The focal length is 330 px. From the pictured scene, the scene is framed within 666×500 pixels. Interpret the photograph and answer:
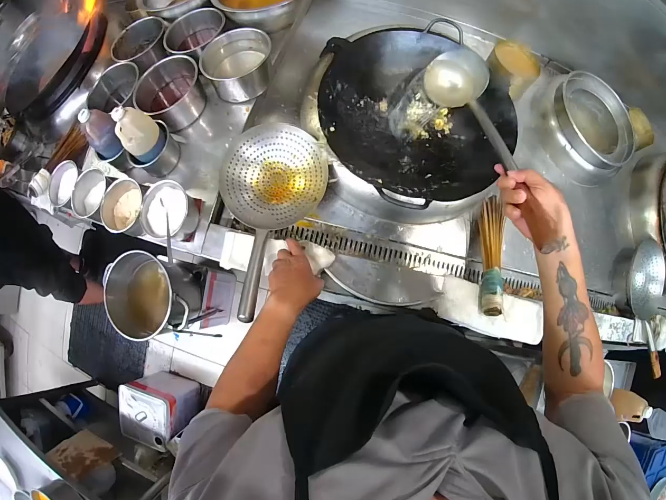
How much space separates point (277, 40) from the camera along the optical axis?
2.419 ft

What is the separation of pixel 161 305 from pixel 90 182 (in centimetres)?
47.3

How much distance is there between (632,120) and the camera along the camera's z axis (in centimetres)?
68.5

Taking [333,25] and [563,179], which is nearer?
[563,179]

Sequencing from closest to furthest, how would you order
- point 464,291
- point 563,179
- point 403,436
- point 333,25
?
point 403,436 → point 464,291 → point 563,179 → point 333,25

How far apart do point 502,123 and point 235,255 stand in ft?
2.146

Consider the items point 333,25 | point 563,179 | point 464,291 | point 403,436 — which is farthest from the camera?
point 333,25

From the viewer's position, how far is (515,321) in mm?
622

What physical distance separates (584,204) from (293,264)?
874 mm

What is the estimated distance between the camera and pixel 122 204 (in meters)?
0.662

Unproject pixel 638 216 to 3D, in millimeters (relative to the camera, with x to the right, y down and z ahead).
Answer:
(1069, -107, 758)

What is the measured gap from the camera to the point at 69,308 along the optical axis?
1.383m

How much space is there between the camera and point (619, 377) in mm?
654

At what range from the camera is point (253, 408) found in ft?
1.311

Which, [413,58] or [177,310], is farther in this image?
[177,310]

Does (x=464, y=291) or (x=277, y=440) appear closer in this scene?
(x=277, y=440)

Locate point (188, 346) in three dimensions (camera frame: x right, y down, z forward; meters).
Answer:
(-0.707, 0.465, 1.419)

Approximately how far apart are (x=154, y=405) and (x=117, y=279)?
0.514 meters

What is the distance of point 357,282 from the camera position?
0.651 meters

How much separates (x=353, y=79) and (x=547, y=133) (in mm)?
593

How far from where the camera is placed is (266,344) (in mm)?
485

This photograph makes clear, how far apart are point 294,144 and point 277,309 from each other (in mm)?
378

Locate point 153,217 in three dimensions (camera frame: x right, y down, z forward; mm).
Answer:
(-399, -68, 639)
